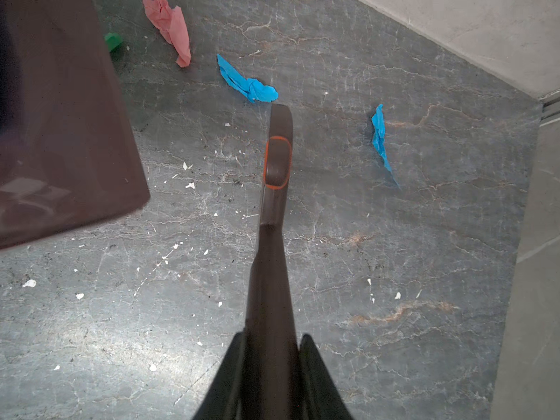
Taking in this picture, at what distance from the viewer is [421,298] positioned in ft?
1.123

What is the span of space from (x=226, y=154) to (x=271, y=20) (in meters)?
0.201

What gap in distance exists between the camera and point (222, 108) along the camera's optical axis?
0.312 m

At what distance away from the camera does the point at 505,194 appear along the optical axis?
39.3 centimetres

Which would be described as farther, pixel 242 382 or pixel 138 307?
pixel 138 307

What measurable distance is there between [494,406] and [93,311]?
0.550 m

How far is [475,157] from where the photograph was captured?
1.277 feet

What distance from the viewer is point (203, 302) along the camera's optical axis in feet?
0.928

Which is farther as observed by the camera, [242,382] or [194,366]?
[194,366]

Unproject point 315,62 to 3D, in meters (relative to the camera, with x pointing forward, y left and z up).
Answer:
(0.348, -0.051, 0.203)

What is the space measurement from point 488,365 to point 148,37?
25.24 inches

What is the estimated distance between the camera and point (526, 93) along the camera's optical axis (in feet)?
1.397

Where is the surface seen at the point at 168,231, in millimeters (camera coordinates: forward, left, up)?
(283, 137, -25)

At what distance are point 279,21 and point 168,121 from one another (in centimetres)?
21.3

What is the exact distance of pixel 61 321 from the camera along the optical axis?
0.824 ft

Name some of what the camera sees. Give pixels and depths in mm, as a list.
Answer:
- pink twist [170, 28]: 289 mm

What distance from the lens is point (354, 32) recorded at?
1.203 ft

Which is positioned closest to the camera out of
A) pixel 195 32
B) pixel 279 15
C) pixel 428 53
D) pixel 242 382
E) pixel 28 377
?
pixel 242 382
